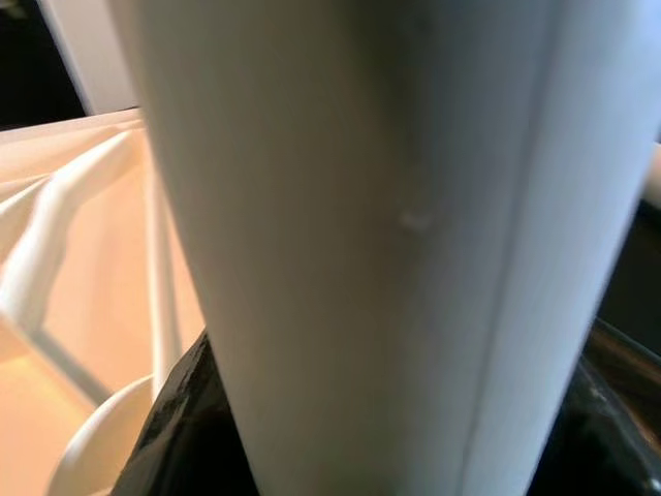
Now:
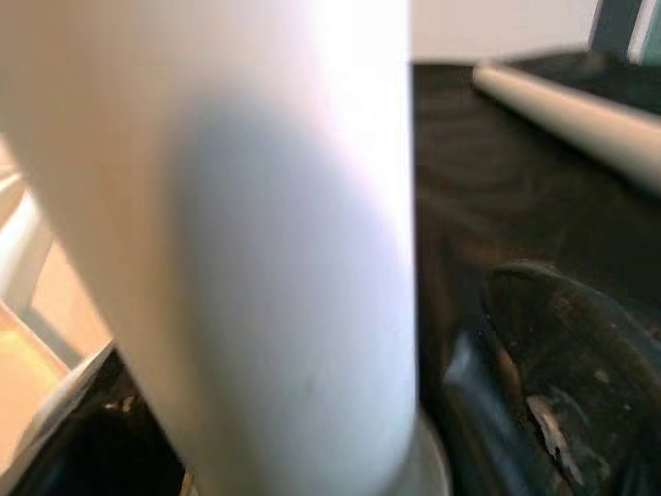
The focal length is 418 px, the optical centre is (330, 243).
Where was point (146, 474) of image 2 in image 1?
out of view
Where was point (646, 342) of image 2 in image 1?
on the gripper
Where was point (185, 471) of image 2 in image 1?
out of view
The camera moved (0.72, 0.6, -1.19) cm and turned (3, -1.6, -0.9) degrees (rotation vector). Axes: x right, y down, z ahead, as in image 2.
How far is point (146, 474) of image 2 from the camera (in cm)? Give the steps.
Same point in image 1: out of view, so can't triangulate
Depth: about 6.4 cm
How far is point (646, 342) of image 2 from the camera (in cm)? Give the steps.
Same point in image 1: it moves with the camera, so can't triangulate
Depth: about 6.1 cm
